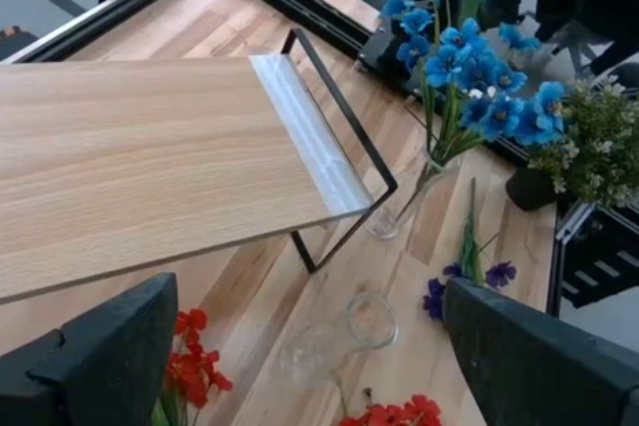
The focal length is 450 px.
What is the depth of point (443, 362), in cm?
51.8
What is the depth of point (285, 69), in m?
0.458
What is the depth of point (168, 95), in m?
0.390
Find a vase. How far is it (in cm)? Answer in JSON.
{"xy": [529, 183], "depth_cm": 69.1}
